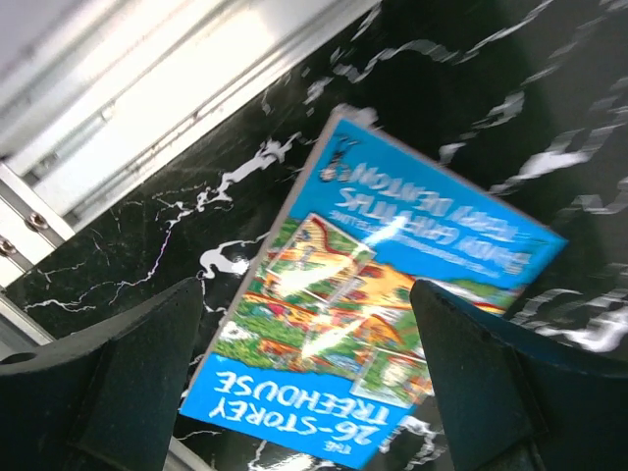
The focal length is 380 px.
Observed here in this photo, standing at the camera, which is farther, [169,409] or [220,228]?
[220,228]

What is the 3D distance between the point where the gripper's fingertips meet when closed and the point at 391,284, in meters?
0.062

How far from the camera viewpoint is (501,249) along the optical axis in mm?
189

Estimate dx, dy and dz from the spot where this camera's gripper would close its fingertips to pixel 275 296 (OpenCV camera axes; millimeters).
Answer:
(-19, 10, 47)

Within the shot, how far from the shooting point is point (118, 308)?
0.233 metres

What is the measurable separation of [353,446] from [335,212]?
0.166 m

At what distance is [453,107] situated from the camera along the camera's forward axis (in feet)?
0.605

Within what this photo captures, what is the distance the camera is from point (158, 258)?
0.716ft

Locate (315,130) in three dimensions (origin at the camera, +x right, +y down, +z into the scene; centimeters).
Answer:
(0.0, -5.4, 18.9)

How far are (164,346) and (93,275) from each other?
14.3 centimetres

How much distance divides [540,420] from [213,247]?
17.8cm

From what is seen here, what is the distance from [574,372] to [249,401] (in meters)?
0.199

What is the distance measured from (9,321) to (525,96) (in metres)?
0.326

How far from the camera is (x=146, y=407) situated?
0.099 meters

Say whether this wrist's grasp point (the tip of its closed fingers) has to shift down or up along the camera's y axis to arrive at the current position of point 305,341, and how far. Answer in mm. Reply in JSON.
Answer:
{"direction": "down", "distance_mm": 37}

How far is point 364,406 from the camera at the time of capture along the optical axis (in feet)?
0.768

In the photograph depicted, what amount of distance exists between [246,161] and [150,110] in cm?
5.4

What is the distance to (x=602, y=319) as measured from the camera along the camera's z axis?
236mm

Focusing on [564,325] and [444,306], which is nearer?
[444,306]

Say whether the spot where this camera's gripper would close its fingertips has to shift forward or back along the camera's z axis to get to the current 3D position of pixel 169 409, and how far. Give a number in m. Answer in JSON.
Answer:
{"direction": "back", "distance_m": 0.035}

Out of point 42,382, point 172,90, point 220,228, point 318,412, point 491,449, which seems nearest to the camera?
point 42,382

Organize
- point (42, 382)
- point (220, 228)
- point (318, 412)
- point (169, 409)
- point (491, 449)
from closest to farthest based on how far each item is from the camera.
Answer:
point (42, 382), point (491, 449), point (169, 409), point (220, 228), point (318, 412)

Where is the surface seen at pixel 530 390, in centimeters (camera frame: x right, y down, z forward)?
(4.2, 2.9, 7.4)

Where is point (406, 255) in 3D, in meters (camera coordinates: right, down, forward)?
(0.045, 0.008, 0.188)

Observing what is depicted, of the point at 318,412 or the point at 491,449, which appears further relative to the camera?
the point at 318,412

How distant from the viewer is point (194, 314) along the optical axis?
0.139 m

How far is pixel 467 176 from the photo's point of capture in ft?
0.650
